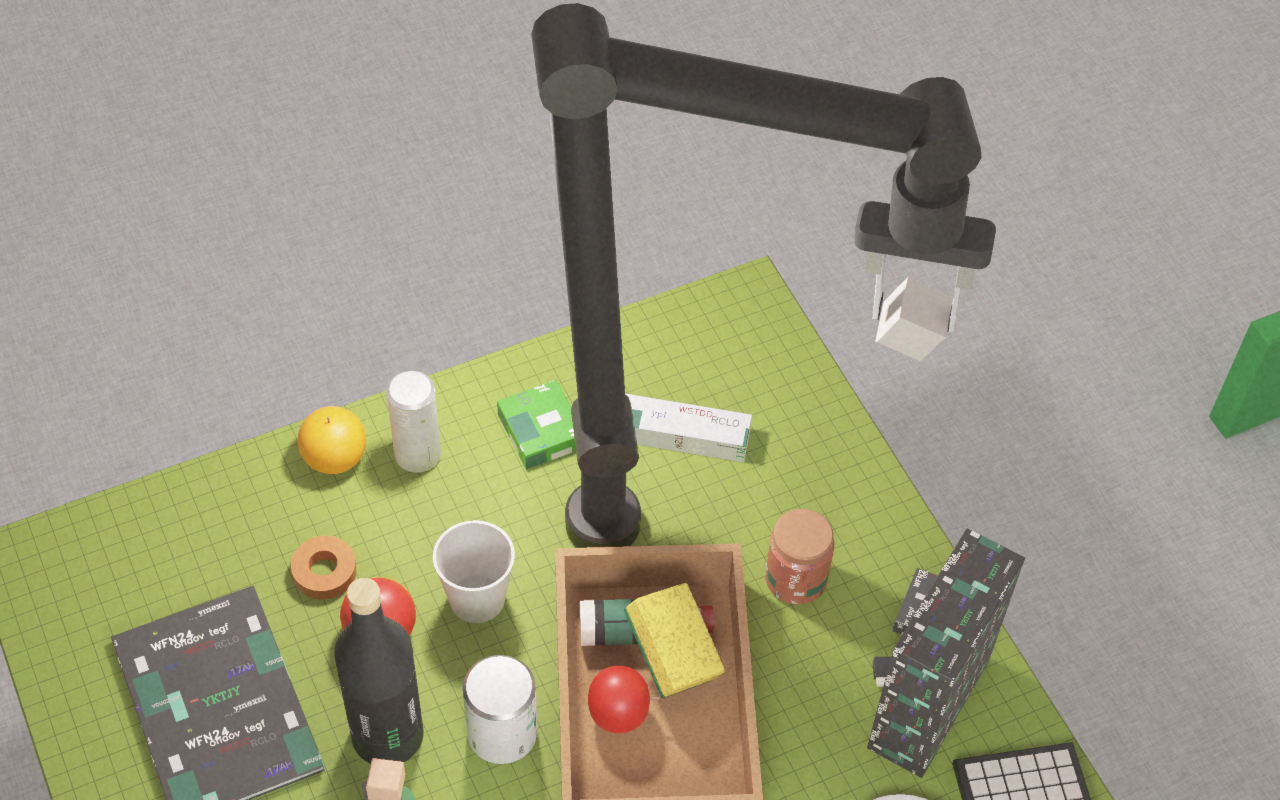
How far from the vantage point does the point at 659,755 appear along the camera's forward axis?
2.157 metres

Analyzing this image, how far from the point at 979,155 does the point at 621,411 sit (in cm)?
49.1

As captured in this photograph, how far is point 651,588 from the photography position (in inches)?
89.43

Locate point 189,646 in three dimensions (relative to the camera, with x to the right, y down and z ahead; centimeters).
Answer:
(-48.3, 26.4, 220.7)

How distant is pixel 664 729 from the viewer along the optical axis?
85.60 inches

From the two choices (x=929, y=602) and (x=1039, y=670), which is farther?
(x=1039, y=670)

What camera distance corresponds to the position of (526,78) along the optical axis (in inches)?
143.31

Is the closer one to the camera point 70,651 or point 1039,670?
point 70,651

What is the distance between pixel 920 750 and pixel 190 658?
0.777m

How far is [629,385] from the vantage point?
2.431 metres

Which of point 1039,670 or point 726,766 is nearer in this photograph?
point 726,766

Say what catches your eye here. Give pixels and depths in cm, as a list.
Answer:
- bottle [378, 679]: 199.0 cm

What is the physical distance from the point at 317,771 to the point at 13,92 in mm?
1878

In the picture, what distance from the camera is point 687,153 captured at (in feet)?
11.643

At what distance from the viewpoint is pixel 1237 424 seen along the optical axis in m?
3.207

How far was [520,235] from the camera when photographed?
3.435 metres

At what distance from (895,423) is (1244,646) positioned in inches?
24.49

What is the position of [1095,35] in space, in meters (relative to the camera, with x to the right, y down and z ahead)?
(0.826, -0.661, 3.737)
